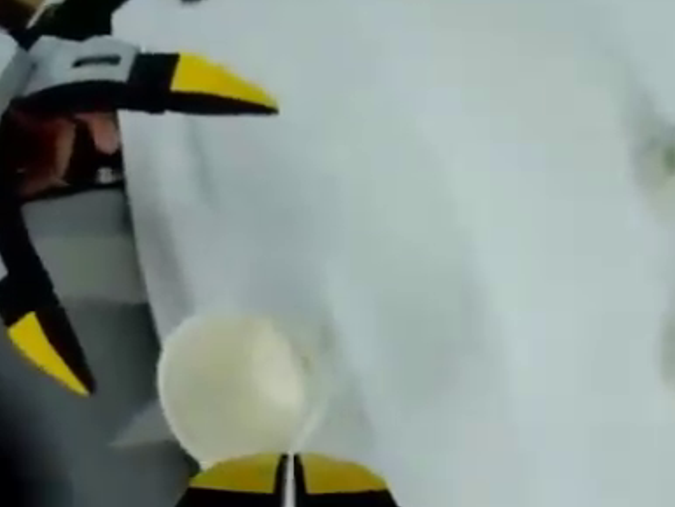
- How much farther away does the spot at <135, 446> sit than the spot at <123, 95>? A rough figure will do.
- 11 cm
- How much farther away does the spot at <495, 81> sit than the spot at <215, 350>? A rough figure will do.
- 8 cm
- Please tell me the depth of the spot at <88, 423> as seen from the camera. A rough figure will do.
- 22 cm
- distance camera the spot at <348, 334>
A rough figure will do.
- 23 cm
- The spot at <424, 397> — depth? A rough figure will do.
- 22 cm
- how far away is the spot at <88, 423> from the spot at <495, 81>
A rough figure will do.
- 40 cm
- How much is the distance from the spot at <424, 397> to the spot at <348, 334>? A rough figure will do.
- 6 cm
